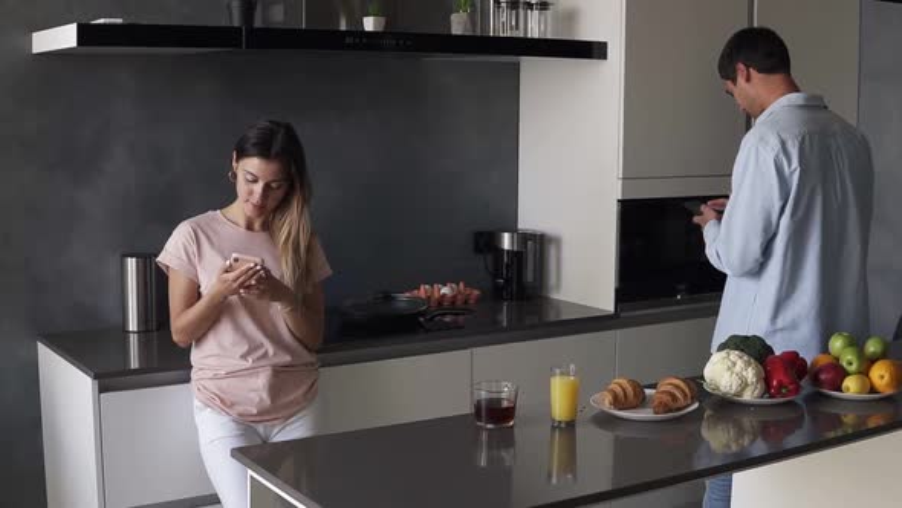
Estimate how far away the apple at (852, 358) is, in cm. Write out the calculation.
Endpoints: (838, 360), (866, 360)
Real size ≈ 5.6 cm
Size in pixels = 866 - 838 = 28 px
Focal length ≈ 1190 px
Distance from the camera = focal length · real size / size in pixels = 1190 · 5.6 / 28 = 238.0 cm
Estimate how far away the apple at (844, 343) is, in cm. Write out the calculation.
Endpoints: (827, 346), (857, 346)
Real size ≈ 6.2 cm
Size in pixels = 857 - 827 = 30 px
Distance from the camera = focal length · real size / size in pixels = 1190 · 6.2 / 30 = 245.9 cm
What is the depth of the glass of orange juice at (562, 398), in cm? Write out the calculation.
Endpoints: (564, 365), (564, 425)
Real size ≈ 11.3 cm
Size in pixels = 425 - 365 = 60 px
Distance from the camera = focal length · real size / size in pixels = 1190 · 11.3 / 60 = 224.1 cm
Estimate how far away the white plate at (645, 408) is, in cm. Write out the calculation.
Endpoints: (589, 403), (699, 403)
Real size ≈ 21.1 cm
Size in pixels = 699 - 589 = 110 px
Distance from the camera = focal length · real size / size in pixels = 1190 · 21.1 / 110 = 228.3 cm
